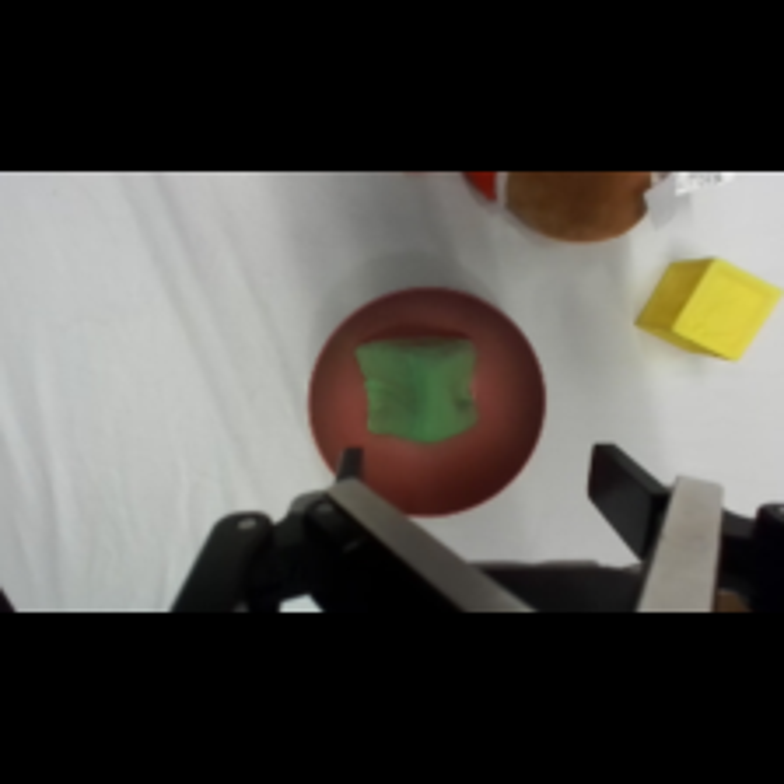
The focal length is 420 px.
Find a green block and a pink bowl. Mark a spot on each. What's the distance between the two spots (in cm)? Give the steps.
Green block: pixel (418, 386), depth: about 33.7 cm
Pink bowl: pixel (509, 446), depth: about 34.0 cm
Offset across the image: about 8.8 cm
Depth offset = 34.0 - 33.7 = 0.3 cm
Straight-line distance = sqrt(offset across the image^2 + depth offset^2) = sqrt(8.8^2 + 0.3^2) = 8.8 cm
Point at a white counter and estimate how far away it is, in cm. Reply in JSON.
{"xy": [159, 351], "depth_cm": 36.4}
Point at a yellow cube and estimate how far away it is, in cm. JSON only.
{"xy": [708, 306], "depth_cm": 29.5}
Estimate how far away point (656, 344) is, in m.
0.351
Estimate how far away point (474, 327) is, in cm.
32.6
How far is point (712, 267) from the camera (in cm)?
28.8
